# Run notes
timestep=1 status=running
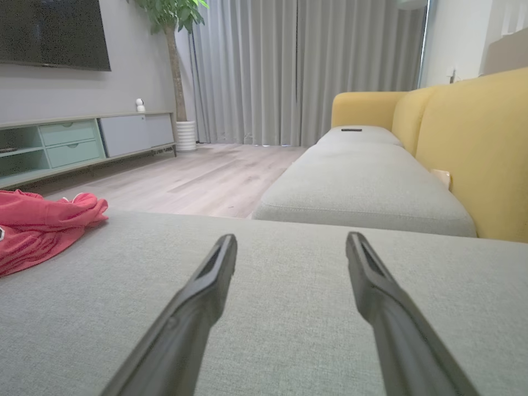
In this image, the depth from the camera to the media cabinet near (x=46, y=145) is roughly 1.97 meters.
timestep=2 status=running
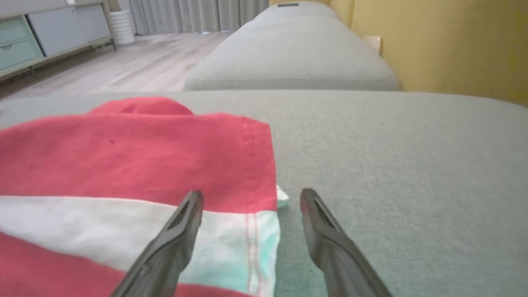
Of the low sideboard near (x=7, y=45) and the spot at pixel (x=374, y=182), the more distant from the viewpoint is the low sideboard near (x=7, y=45).
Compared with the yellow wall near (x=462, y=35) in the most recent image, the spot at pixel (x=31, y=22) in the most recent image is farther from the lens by 1.34 meters.
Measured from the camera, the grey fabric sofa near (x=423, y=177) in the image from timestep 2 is 0.21 meters away.
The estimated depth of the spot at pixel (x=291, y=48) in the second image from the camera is 0.72 meters.
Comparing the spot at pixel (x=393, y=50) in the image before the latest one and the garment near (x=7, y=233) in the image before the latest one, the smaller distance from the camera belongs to the garment near (x=7, y=233) in the image before the latest one.
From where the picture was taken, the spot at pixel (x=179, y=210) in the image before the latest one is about 1.62 meters away.
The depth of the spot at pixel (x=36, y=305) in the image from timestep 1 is 0.31 meters.
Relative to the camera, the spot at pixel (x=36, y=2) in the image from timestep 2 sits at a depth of 2.22 meters.
